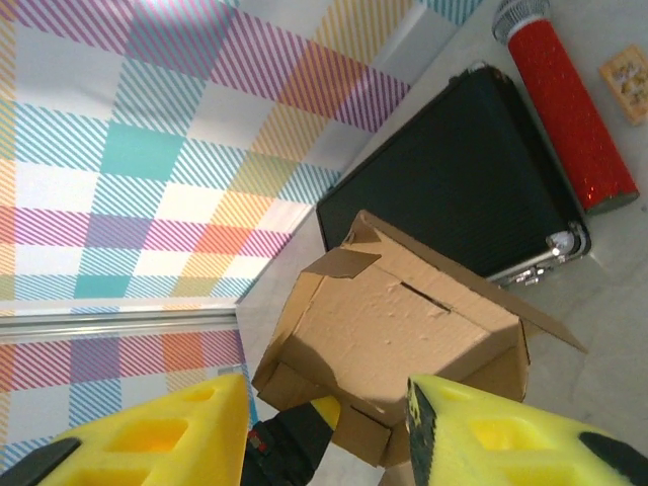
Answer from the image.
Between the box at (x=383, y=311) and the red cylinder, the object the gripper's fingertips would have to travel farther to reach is the red cylinder.
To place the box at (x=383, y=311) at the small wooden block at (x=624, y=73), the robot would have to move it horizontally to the right in the image.
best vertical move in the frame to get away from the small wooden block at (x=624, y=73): down
